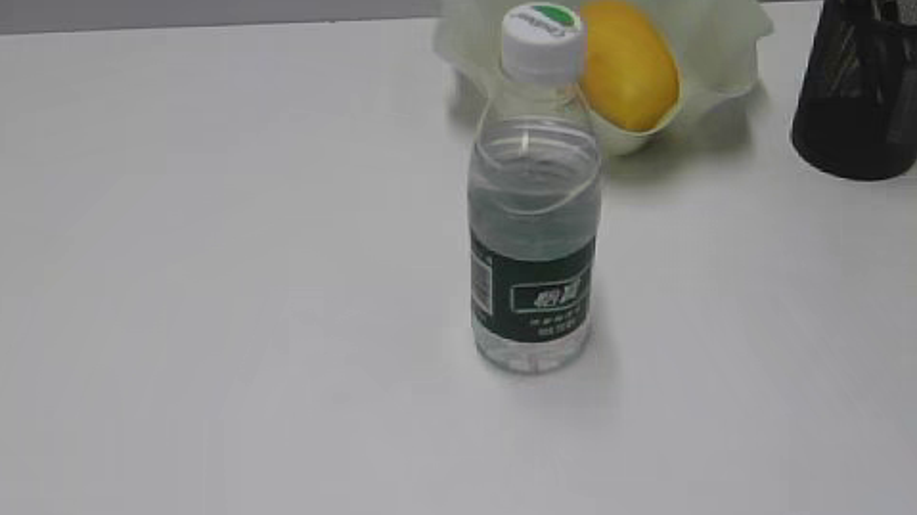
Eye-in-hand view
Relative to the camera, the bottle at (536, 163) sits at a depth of 37.9 centimetres.
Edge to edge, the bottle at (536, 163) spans 5.6 centimetres.
